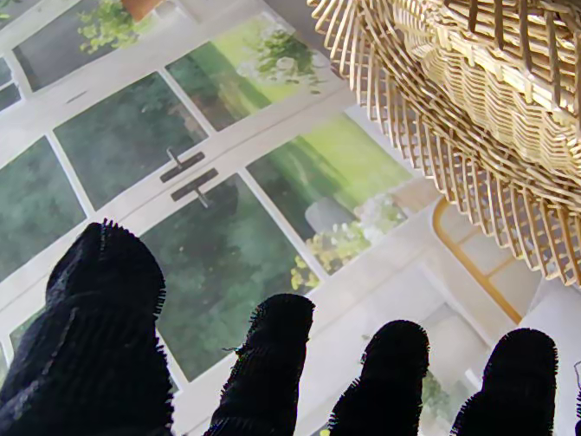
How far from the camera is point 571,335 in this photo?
1.558 feet

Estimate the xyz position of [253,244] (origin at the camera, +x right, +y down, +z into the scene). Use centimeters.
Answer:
(-4.8, 3.6, 63.6)

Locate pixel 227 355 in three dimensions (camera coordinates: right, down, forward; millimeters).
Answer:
(-75, 166, 581)

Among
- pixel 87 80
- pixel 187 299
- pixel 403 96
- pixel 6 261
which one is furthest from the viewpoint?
pixel 87 80

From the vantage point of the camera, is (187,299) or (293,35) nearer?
(187,299)

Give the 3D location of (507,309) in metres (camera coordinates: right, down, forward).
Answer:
(0.242, 0.101, 0.509)

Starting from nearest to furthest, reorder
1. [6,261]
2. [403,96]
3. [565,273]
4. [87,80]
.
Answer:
1. [565,273]
2. [403,96]
3. [6,261]
4. [87,80]

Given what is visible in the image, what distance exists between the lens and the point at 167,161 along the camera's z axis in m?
0.739

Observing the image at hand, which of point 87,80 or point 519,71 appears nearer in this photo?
point 519,71

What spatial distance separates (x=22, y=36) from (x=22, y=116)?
0.208 metres

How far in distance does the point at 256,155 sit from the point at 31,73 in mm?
510

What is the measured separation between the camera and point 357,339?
0.544m

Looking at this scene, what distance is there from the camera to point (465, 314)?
51.9cm

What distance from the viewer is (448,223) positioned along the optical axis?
569 millimetres

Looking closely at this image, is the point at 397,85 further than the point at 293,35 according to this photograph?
No

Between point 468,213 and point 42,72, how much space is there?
83.6 cm

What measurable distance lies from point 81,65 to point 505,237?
2.662 feet

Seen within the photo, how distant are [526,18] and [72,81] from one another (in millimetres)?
846

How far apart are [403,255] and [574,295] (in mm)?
191

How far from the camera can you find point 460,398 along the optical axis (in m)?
0.489

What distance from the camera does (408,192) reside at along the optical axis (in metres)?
0.603

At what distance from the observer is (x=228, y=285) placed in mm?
620

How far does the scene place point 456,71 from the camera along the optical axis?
14.17 inches
